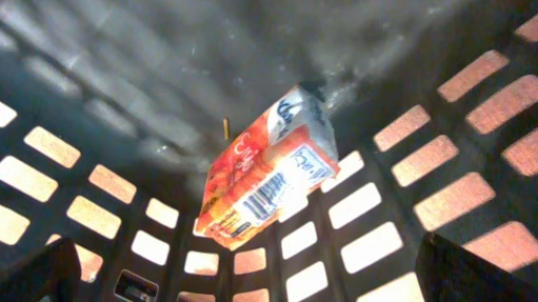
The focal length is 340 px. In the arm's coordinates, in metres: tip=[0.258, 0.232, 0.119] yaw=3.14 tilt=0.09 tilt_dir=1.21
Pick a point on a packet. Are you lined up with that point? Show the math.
Packet: at (274, 165)
Where the gripper would land: (255, 97)
Error right in the image ≈ 0.009 m
Error up in the image ≈ -0.010 m
Image right, in the arm's axes = (cos(yaw), sin(yaw)) = (cos(3.14), sin(3.14)) = (-1.000, 0.002)
Image up, in the arm's axes = (-sin(yaw), cos(yaw)) = (-0.002, -1.000)
Move = error right × image right + error up × image up = 0.009 × (-1.000, 0.002) + (-0.010) × (-0.002, -1.000) = (-0.009, 0.010) m
Goal = tip + move = (0.258, 0.232) + (-0.009, 0.010) = (0.249, 0.242) m
Length of the move = √((-0.009)² + 0.010²) = 0.013 m
Lined up (within 0.02 m)? 0.013 < 0.02, so yes
